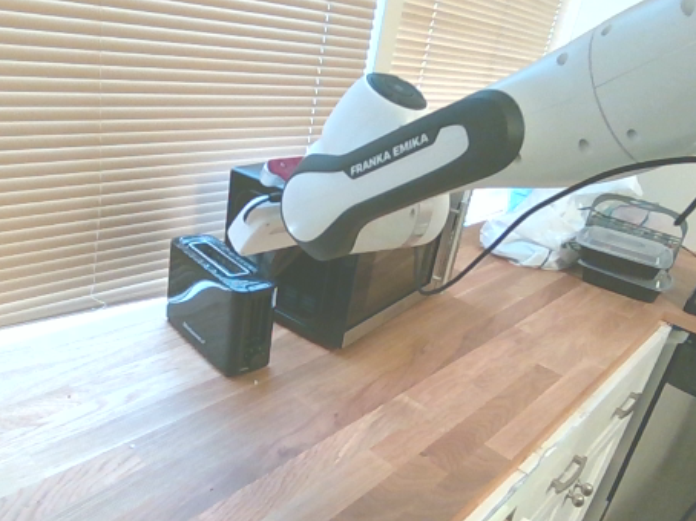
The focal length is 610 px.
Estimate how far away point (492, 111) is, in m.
0.432
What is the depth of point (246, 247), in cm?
71.8
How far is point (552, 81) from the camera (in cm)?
42.4
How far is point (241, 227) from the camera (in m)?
0.707
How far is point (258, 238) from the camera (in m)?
0.713
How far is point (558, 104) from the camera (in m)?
0.420
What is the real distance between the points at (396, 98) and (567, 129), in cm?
21.6
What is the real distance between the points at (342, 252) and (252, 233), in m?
0.166
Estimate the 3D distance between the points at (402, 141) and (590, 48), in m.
0.145
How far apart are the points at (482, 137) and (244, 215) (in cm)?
32.6
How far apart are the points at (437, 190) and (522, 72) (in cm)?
10.3
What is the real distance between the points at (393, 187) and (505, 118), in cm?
10.4
